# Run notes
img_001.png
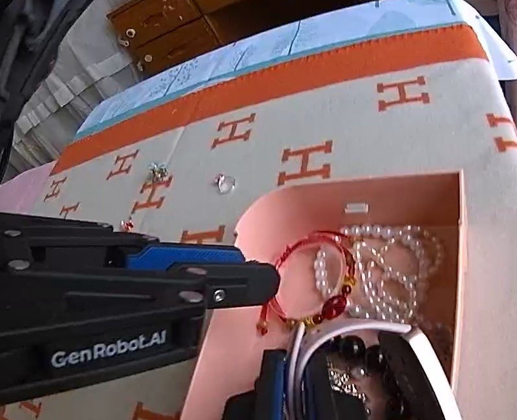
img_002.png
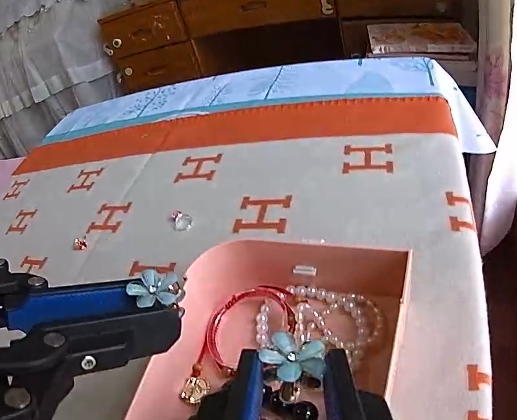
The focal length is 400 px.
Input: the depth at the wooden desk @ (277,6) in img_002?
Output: About 108.2 cm
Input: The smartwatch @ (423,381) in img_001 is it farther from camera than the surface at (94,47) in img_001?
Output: No
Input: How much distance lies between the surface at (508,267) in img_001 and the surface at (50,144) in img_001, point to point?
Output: About 194.7 cm
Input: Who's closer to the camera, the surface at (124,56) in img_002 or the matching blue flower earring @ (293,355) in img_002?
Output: The matching blue flower earring @ (293,355) in img_002
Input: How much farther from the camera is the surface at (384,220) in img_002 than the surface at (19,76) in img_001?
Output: 22.2 cm
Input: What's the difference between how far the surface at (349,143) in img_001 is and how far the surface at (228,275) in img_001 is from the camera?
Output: About 16.9 cm
